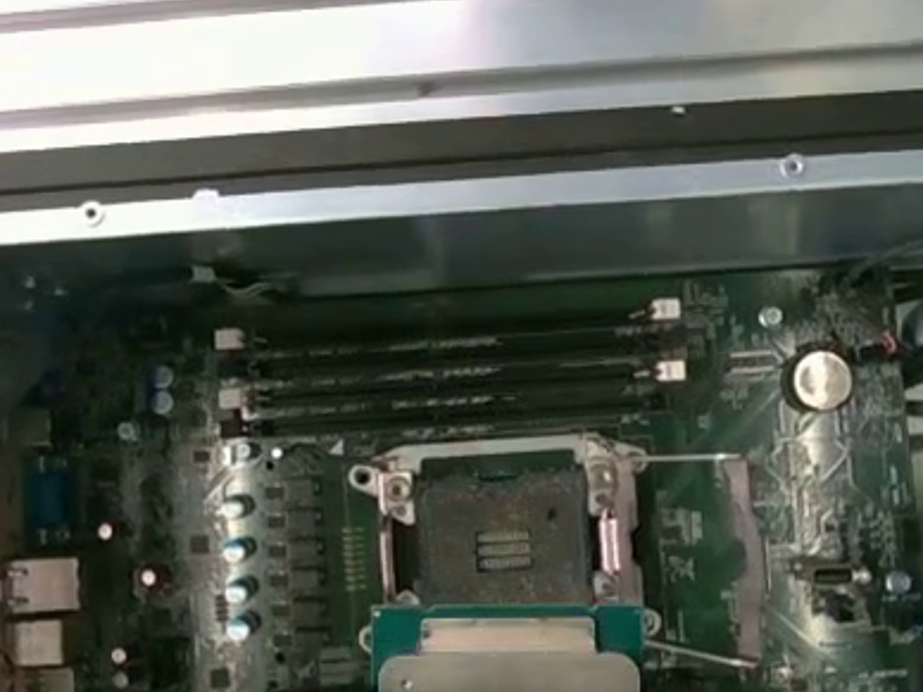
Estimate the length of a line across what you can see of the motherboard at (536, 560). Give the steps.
Physical size ~ 30.0 cm
Opposite edges: (5, 583), (913, 545)
Size in pixels = sqrt((913 - 5)**2 + (583 - 545)**2) = 909 px
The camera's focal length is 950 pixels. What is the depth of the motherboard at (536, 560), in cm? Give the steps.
Depth = focal length * physical size / size in pixels = 950 * 30.0 / 909 = 31.4 cm
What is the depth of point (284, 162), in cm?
18.5
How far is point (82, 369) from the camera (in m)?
0.333
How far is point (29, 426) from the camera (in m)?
0.307
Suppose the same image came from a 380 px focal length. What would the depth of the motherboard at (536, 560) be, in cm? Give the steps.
Depth = focal length * physical size / size in pixels = 380 * 30.0 / 909 = 12.5 cm
